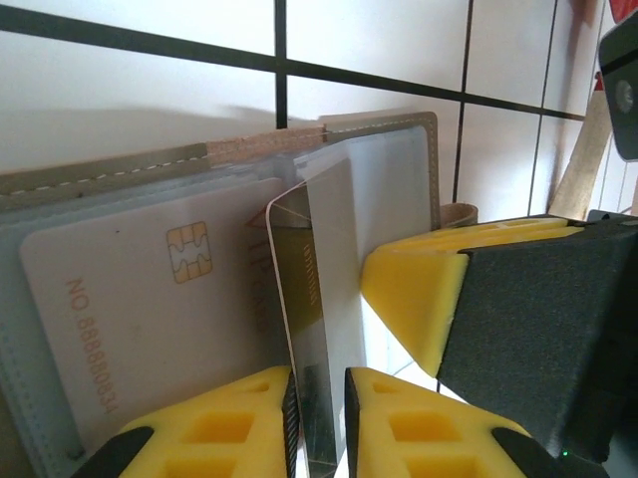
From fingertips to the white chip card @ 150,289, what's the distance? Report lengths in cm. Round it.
about 5 centimetres
